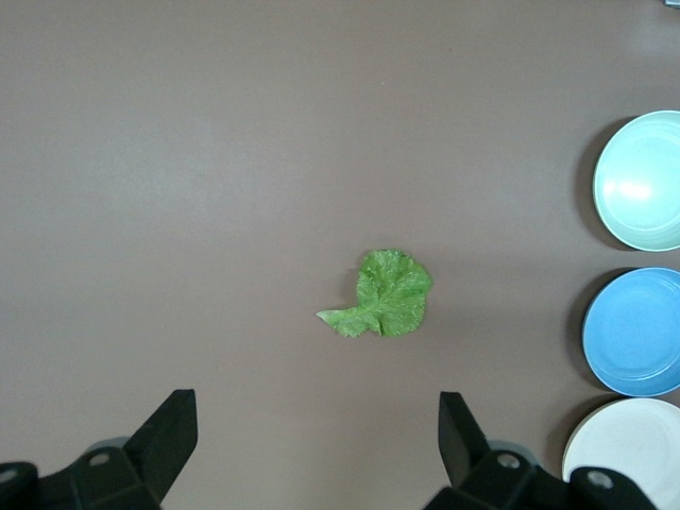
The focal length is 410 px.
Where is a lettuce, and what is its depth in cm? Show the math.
Pixel: (393, 287)
Opposite edges: (353, 337), (416, 262)
Apparent span = sqrt((416 - 353)^2 + (337 - 262)^2) = 98 px
Real span: about 14.3 cm
Distance = focal length * real span / apparent span = 410 * 14.3 / 98 = 59.8 cm
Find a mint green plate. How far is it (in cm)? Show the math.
Pixel: (635, 183)
Opposite edges: (636, 119), (636, 248)
Apparent span = 248 - 119 = 129 px
Real span: about 18.3 cm
Distance = focal length * real span / apparent span = 410 * 18.3 / 129 = 58.2 cm
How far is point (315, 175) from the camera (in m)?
0.59
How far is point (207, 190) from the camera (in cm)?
58.6
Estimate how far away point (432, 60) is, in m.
0.58
